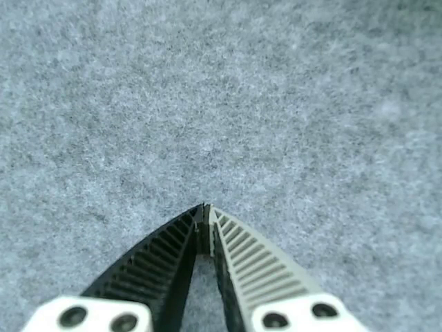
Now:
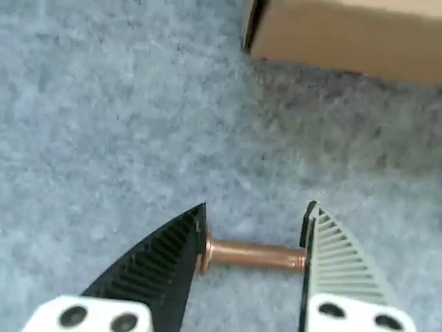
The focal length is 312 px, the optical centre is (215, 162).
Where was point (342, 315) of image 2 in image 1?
on the gripper
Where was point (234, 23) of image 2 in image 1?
out of view
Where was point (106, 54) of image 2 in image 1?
out of view
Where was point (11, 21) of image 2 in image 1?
out of view
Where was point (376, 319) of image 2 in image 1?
on the gripper
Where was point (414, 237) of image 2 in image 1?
out of view
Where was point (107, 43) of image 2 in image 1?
out of view
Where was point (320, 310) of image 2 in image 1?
on the gripper
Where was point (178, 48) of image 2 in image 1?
out of view
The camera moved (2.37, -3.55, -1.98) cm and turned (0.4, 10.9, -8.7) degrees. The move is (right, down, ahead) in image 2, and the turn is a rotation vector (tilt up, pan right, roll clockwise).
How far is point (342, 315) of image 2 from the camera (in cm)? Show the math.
In image 1: it moves with the camera, so can't triangulate
Estimated depth ≈ 7.2 cm
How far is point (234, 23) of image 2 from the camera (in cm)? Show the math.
In image 1: out of view, so can't triangulate
Estimated depth ≈ 12.2 cm
